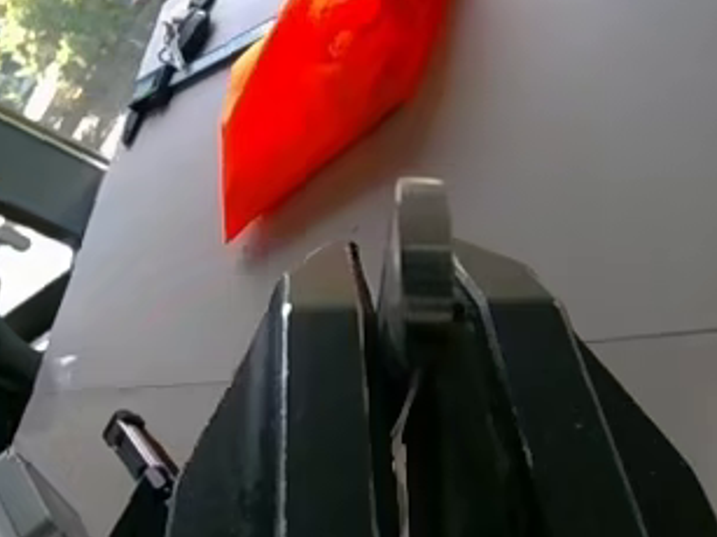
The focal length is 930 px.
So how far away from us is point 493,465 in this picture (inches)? It's roughly 2.7 in from the lens.
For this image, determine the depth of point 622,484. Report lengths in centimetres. I'd estimate 6.5 cm.
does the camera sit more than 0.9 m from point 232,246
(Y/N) N
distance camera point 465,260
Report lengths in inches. 3.4 in, roughly.
